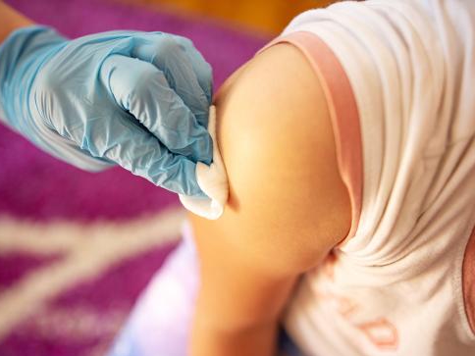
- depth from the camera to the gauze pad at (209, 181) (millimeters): 488
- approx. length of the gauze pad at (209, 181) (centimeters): 6.9
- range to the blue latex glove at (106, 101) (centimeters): 49.4
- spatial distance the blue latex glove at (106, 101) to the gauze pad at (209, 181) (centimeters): 8.1
